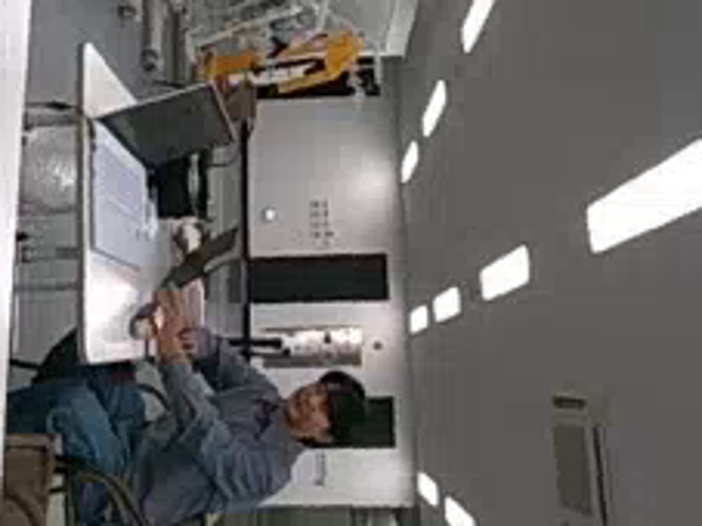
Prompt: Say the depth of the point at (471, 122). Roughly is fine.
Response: 6.6 metres.

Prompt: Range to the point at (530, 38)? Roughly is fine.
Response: 4.9 metres.

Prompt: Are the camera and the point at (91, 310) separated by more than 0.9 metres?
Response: Yes.

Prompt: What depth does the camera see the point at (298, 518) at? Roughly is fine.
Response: 10.2 metres.

